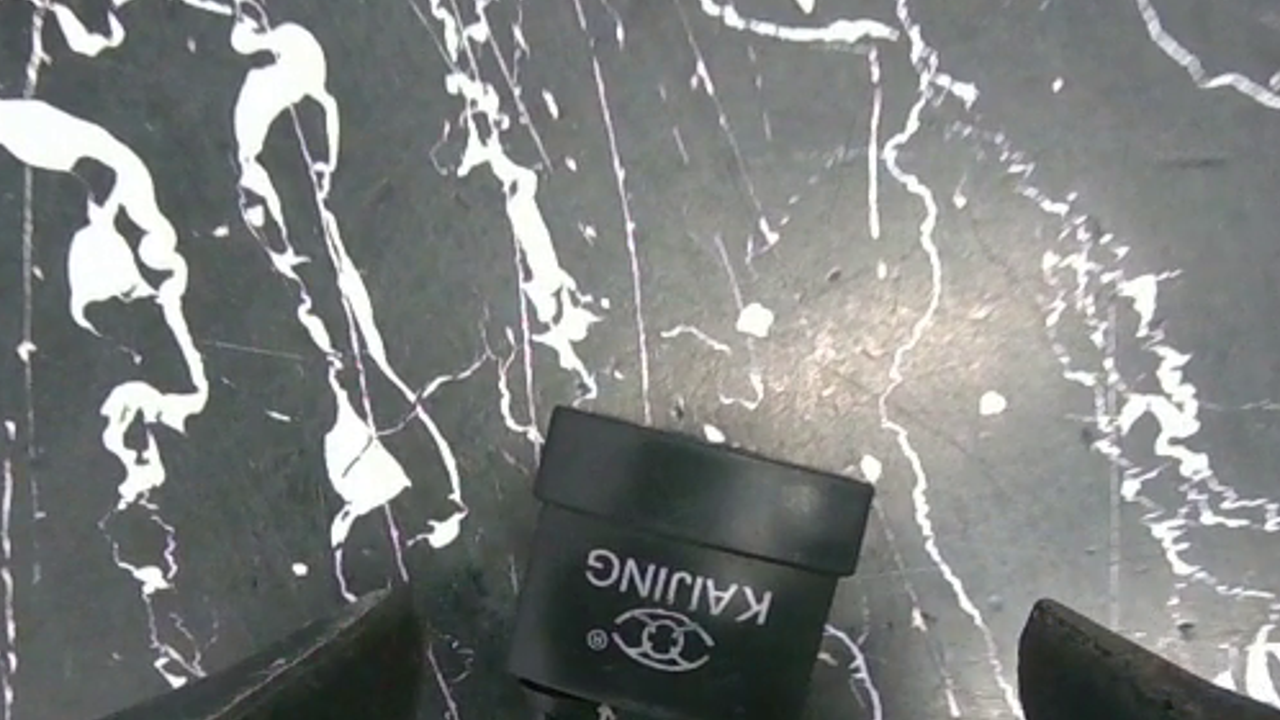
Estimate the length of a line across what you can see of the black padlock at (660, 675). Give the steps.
Physical span ≈ 5.1 cm
Edge pixels: (515, 639), (801, 711)
Span in the image = √((801 - 515)² + (711 - 639)²) = 295 px
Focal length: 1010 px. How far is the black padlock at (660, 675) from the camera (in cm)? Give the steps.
Depth = focal length × physical span / span in the image = 1010 × 5.1 / 295 = 17.5 cm
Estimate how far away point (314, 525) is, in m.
0.192
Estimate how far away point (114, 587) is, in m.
0.191
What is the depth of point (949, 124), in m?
0.195
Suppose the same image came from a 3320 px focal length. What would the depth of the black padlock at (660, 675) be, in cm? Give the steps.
Depth = focal length × physical span / span in the image = 3320 × 5.1 / 295 = 57.4 cm
